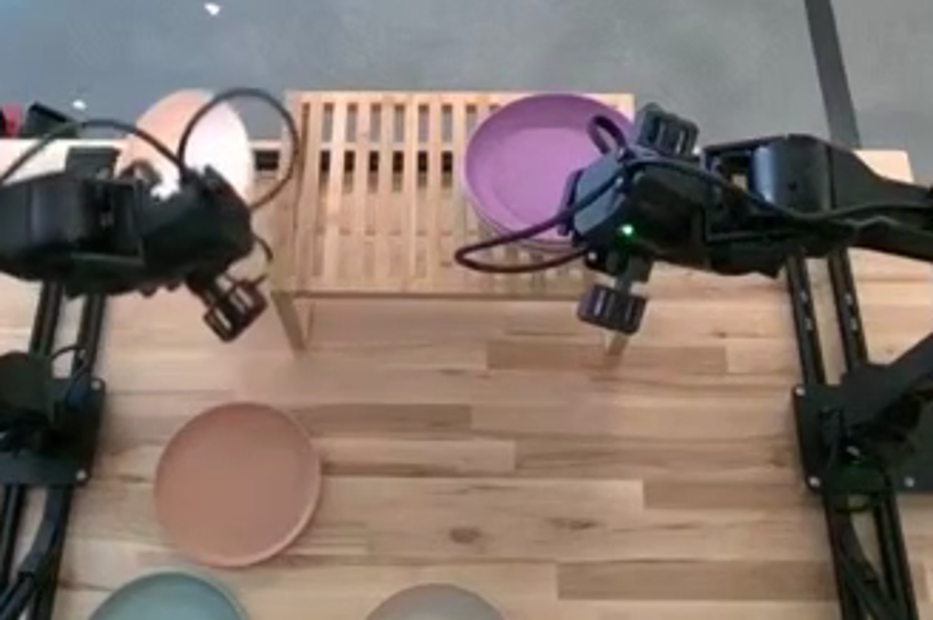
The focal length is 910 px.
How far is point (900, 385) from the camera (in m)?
0.852
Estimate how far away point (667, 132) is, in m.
0.729
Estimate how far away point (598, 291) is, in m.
0.734
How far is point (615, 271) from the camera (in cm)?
75.5
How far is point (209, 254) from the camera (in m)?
0.702
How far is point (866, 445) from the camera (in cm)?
91.9
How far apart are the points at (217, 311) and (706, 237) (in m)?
0.438
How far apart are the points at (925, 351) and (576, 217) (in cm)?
37.2
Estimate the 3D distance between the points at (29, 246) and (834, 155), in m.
0.557
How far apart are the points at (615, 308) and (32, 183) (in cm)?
46.0
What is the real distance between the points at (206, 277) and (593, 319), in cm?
34.9
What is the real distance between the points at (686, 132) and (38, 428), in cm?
68.7
